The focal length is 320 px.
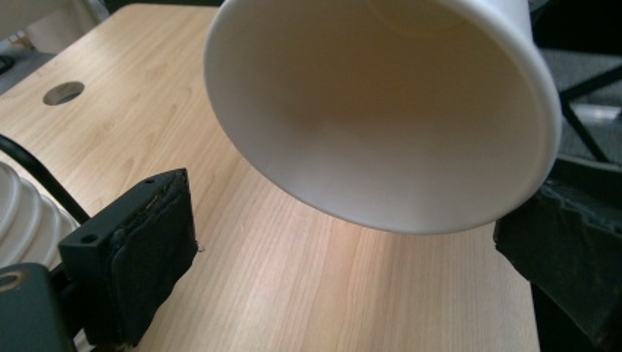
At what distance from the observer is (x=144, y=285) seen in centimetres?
7.1

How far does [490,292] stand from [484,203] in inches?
7.01

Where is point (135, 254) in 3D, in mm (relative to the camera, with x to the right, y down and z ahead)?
(-38, 17, 68)

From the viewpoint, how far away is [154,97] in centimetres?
37.8

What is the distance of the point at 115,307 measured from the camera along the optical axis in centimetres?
6.4

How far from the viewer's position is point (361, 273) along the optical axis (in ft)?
0.74

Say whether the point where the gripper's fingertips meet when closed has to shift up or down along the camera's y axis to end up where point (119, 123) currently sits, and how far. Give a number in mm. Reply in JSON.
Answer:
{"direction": "up", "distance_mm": 66}

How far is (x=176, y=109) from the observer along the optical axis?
14.24 inches

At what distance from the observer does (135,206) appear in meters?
0.07

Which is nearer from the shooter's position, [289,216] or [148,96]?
[289,216]

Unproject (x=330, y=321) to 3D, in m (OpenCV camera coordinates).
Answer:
(0.013, 0.095, 0.208)

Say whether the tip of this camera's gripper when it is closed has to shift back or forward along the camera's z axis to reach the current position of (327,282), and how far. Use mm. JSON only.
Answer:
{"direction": "forward", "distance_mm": 111}

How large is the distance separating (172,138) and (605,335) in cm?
34.4

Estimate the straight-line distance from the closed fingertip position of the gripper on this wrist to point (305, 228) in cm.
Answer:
14.4

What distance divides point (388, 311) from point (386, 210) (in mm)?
146

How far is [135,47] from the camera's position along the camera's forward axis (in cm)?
46.2

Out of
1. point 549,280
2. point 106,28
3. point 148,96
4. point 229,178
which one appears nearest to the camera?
point 549,280

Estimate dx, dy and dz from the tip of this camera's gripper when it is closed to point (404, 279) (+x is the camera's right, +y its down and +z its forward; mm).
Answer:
(55, 65, 109)

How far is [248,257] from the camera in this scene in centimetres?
24.0

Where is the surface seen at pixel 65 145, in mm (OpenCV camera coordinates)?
(-261, -32, 336)

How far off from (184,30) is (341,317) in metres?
0.47

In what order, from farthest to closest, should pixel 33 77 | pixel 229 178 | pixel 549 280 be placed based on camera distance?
1. pixel 33 77
2. pixel 229 178
3. pixel 549 280

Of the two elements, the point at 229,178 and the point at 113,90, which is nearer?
the point at 229,178

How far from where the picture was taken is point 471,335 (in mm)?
197

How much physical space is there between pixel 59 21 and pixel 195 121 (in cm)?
189.3

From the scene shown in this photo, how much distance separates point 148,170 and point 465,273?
28.5 centimetres

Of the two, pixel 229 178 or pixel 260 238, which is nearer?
pixel 260 238
